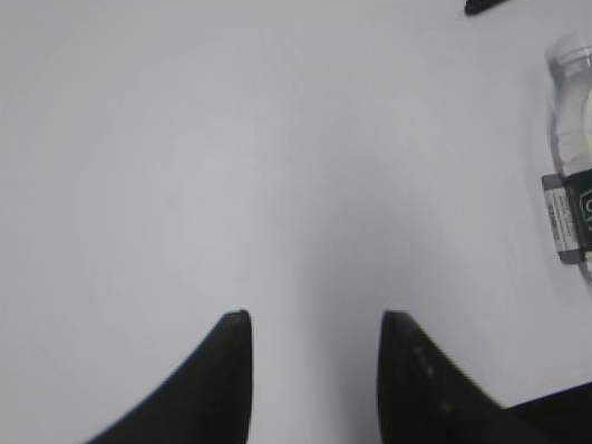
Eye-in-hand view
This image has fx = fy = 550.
Point (569, 11) is how far from the camera (millimeters)? Digits only.
405
Is point (212, 316) out past 900 mm from the camera?
no
Along the viewing direction, how far away is point (546, 1) (millimeters)? Digits only.
407
Is point (471, 442) at a shallower depth than point (349, 227)?
yes
Give me the depth of point (183, 174). I need it in millimeters. Digits only.
401
